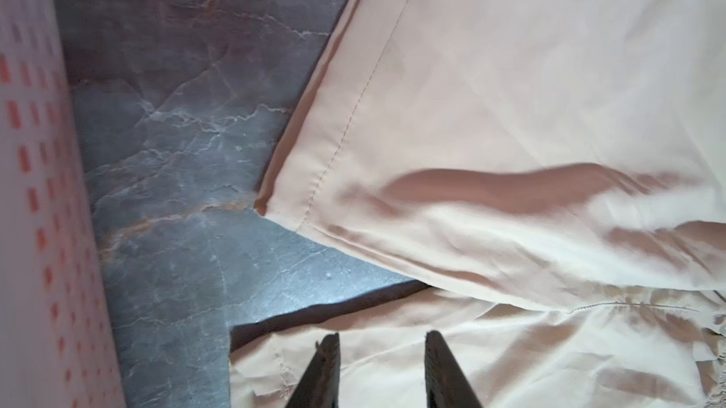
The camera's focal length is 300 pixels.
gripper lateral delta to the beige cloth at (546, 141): right by 11.8 centimeters
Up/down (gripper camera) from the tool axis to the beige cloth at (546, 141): up
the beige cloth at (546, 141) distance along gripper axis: 13.6 centimeters
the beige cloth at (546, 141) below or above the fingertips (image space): above
